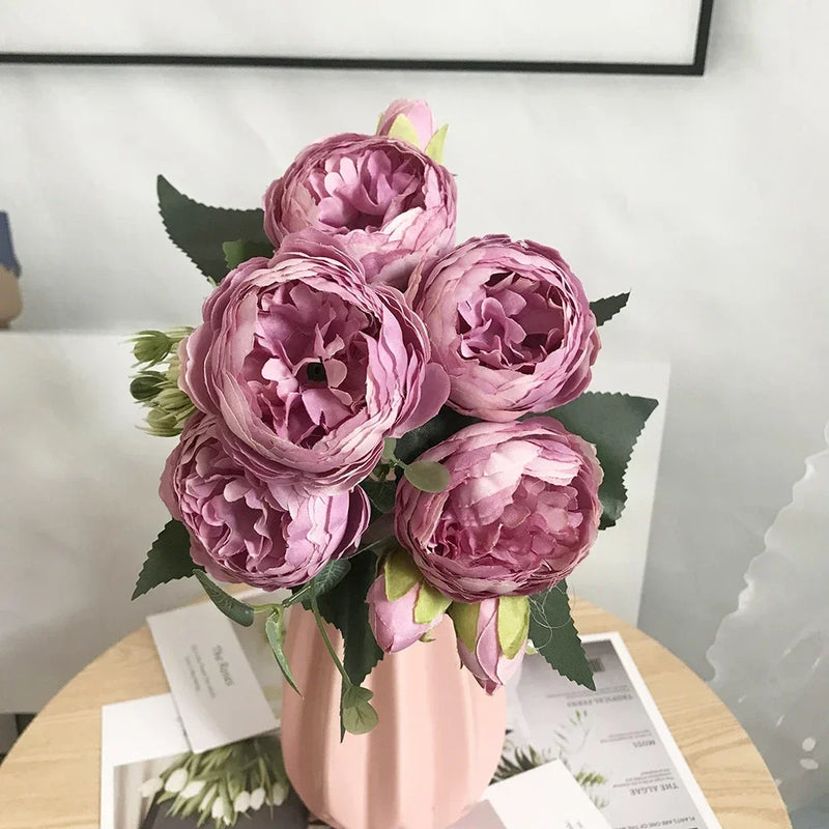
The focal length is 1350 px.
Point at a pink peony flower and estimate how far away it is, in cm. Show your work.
Pixel: (310, 366)
Edge pixels: (221, 283), (387, 436)
Apparent size = √((387 − 221)² + (436 − 283)²) = 226 px
Real size ≈ 8.8 cm
Depth = focal length × real size ÷ apparent size = 1350 × 8.8 ÷ 226 = 52.6 cm
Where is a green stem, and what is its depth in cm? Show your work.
Pixel: (327, 639)
Edge pixels: (311, 589), (347, 686)
Apparent size = √((347 − 311)² + (686 − 589)²) = 103 px
Real size ≈ 4.7 cm
Depth = focal length × real size ÷ apparent size = 1350 × 4.7 ÷ 103 = 61.6 cm
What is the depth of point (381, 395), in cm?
51.5
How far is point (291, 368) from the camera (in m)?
0.526
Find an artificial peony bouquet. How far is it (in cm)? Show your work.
Pixel: (384, 417)
Edge pixels: (286, 173), (493, 691)
Apparent size = √((493 − 286)² + (691 − 173)²) = 558 px
Real size ≈ 23.1 cm
Depth = focal length × real size ÷ apparent size = 1350 × 23.1 ÷ 558 = 55.9 cm
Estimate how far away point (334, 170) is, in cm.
58.8
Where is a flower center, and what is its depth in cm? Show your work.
Pixel: (307, 363)
Edge pixels: (303, 446), (311, 288)
Apparent size = √((311 − 303)² + (446 − 288)²) = 158 px
Real size ≈ 6.2 cm
Depth = focal length × real size ÷ apparent size = 1350 × 6.2 ÷ 158 = 53.0 cm
